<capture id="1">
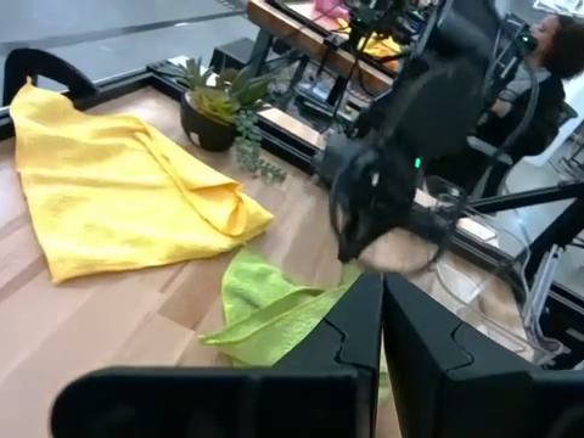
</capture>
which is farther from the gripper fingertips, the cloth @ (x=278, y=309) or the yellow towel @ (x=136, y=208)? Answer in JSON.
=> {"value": "yellow towel"}
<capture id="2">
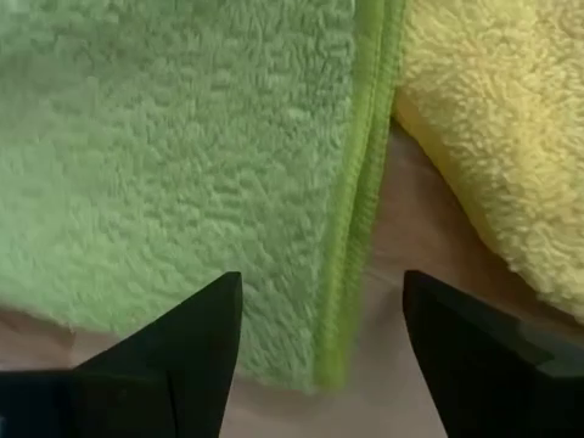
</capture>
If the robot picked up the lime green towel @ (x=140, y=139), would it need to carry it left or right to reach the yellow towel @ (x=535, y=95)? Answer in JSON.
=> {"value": "right"}
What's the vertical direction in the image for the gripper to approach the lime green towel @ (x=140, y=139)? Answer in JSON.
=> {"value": "up"}
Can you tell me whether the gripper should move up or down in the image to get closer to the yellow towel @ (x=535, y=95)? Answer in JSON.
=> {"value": "up"}
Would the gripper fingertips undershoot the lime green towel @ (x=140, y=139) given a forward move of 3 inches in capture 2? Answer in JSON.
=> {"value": false}
